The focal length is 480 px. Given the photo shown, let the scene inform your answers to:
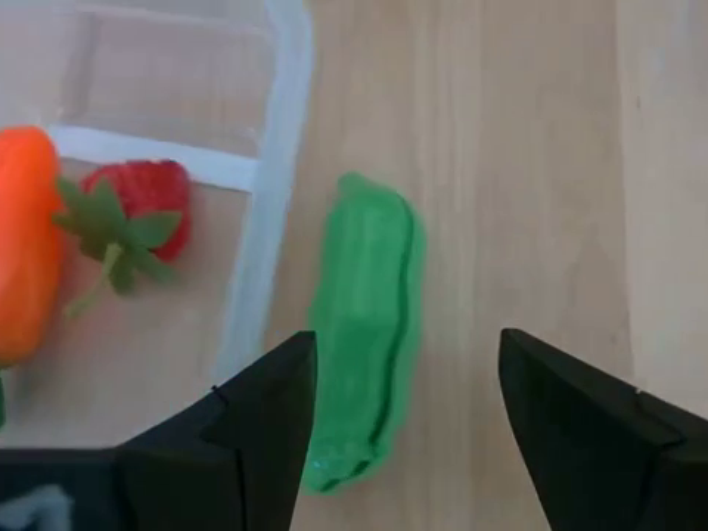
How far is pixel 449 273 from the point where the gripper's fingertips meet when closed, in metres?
0.044

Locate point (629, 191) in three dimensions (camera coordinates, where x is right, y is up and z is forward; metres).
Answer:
(0.086, 0.023, 0.147)

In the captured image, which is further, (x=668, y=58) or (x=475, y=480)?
(x=668, y=58)

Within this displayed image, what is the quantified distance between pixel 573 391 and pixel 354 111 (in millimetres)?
116

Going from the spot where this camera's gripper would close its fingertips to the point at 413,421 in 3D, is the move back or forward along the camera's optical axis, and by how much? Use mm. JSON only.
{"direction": "forward", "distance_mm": 28}

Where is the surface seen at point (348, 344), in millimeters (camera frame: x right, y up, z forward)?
(-1, -20, 119)

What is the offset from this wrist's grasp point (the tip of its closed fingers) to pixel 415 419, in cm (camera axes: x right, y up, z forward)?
(0.6, -2.6, 2.8)

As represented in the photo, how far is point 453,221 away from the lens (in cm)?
14.9

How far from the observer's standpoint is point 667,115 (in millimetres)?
152

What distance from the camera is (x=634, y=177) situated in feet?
0.486

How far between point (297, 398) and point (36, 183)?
10.1 centimetres

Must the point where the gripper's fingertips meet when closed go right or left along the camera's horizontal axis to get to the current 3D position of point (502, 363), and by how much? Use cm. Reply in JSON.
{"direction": "right", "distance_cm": 2.0}

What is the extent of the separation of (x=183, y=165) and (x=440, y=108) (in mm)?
87

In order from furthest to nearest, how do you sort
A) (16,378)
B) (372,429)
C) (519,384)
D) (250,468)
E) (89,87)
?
(89,87), (16,378), (372,429), (519,384), (250,468)

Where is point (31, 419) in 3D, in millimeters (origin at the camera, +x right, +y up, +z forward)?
(-95, -46, 141)

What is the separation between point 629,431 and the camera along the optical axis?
0.061m

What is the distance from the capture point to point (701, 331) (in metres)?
0.138

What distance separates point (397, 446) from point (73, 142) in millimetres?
145

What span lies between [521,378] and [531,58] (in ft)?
0.382

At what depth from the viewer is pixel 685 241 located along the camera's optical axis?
143 millimetres

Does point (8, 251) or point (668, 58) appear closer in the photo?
point (8, 251)

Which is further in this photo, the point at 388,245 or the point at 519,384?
the point at 388,245

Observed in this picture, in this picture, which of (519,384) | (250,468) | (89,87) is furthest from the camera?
(89,87)

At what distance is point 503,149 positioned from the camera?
0.153 metres

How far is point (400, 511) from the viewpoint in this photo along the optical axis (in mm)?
133

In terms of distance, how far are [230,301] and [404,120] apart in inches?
3.18

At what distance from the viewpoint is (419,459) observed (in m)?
0.135
